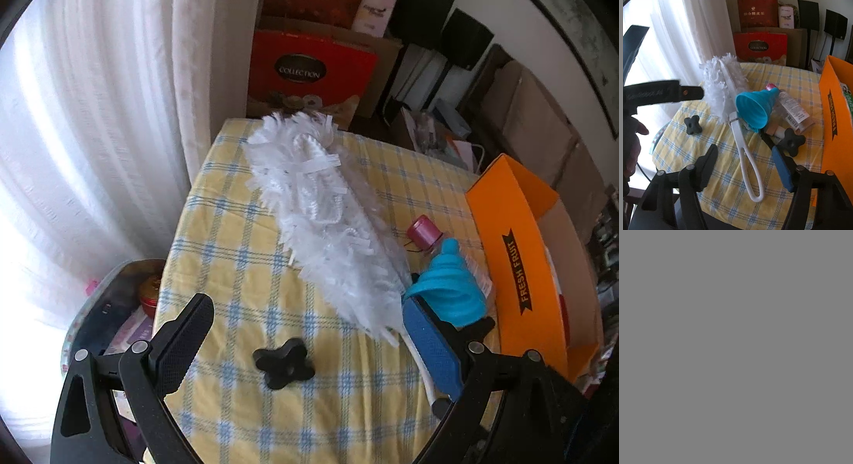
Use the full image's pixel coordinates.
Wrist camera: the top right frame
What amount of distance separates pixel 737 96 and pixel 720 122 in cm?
7.3

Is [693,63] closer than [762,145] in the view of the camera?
No

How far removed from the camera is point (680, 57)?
33.5 cm

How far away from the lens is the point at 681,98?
10.8 centimetres

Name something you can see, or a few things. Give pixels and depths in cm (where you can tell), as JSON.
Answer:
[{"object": "orange cardboard box", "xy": [834, 124], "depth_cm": 11.2}, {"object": "clear bottle", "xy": [793, 110]}, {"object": "blue funnel", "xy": [754, 107], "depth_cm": 17.8}]

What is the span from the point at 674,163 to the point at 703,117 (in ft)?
0.385

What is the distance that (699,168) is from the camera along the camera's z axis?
7.2 centimetres

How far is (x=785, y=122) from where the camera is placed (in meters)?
0.184

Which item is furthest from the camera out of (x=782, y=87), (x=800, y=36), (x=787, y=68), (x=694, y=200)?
(x=800, y=36)

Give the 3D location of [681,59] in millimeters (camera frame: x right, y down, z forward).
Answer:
(-220, -216, 343)

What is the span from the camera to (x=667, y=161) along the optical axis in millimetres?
179

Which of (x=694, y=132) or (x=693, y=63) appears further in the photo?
(x=693, y=63)

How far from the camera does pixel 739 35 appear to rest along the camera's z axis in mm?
485

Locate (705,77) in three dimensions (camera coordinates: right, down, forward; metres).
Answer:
(-0.073, -0.083, 0.227)

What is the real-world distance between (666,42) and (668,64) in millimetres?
95

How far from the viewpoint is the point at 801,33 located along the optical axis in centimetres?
42.1

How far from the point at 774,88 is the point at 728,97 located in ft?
0.267

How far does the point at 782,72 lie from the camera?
28.1cm
